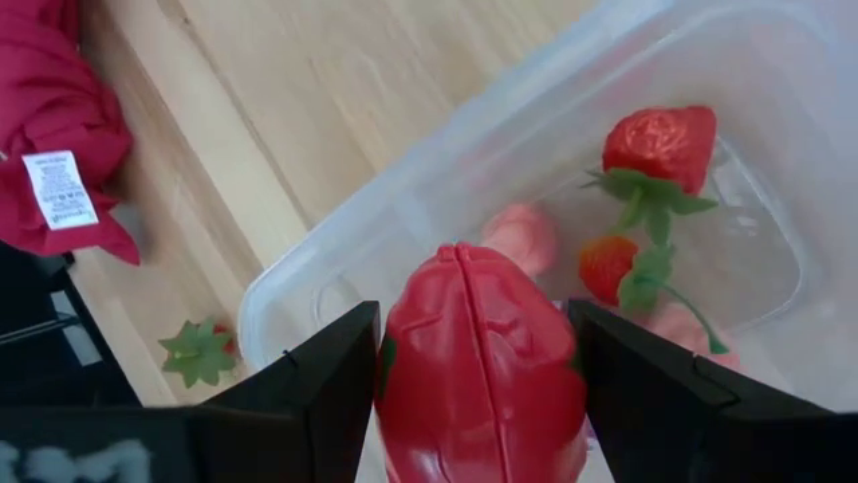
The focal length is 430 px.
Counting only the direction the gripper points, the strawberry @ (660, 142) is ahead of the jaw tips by 0.03 m.
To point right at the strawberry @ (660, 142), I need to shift 0.06 m right and 0.04 m up.
